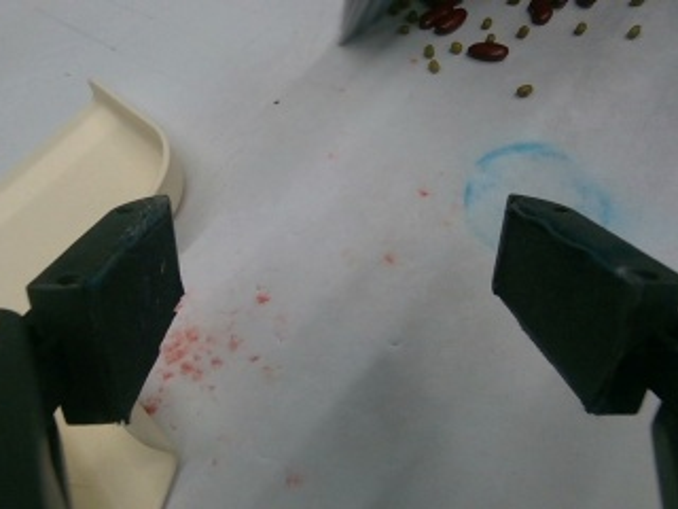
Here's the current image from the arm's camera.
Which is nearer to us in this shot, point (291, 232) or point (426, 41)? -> Point (291, 232) is closer to the camera.
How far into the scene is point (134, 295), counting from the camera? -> 82 mm.
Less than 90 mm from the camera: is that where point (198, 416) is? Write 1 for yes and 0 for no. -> 0
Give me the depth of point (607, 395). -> It's 79 mm away.
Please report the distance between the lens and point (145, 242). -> Its depth is about 87 mm.
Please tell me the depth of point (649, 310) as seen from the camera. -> The depth is 72 mm.
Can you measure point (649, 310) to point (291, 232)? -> It comes to 118 mm.
